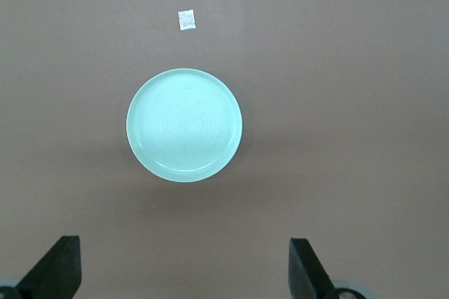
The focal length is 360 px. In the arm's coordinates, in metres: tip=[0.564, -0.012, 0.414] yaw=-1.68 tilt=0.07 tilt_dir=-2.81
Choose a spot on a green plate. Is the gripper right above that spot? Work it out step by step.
Green plate: pixel (186, 124)
Where the gripper would land: (195, 112)
Offset right in the picture: about -0.016 m
Offset up in the picture: about -0.020 m
Picture right, in the arm's axes = (cos(yaw), sin(yaw)) = (cos(-1.68), sin(-1.68)) = (-0.109, -0.994)
Picture up, in the arm's axes = (-sin(yaw), cos(yaw)) = (0.994, -0.109)
Move = offset right * picture right + offset up * picture up = -0.016 * (-0.109, -0.994) + (-0.020) * (0.994, -0.109) = (-0.018, 0.018) m
New position = tip + move = (0.564, -0.012) + (-0.018, 0.018) = (0.546, 0.006) m
Distance to move = sqrt((-0.018)^2 + 0.018^2) = 0.025 m
Lined up (within 0.02 m)? 0.025 >= 0.02, so no
